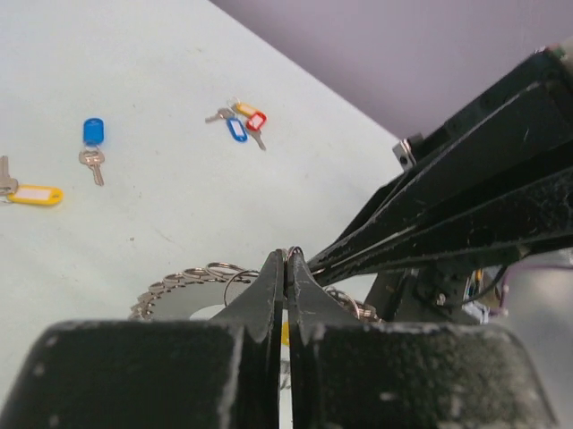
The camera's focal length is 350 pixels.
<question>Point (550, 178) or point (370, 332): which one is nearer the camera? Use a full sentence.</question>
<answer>From the camera's viewpoint, the closer of point (550, 178) and point (370, 332) is point (370, 332).</answer>
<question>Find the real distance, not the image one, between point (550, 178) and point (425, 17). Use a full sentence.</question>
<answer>The real-world distance between point (550, 178) and point (425, 17) is approximately 647 mm.</answer>
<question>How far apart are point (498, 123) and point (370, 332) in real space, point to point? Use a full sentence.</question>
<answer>The straight-line distance between point (498, 123) and point (370, 332) is 119 mm.</answer>
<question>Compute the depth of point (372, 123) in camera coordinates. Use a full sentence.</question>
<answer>Seen from the camera, point (372, 123) lies at a depth of 715 mm.</answer>
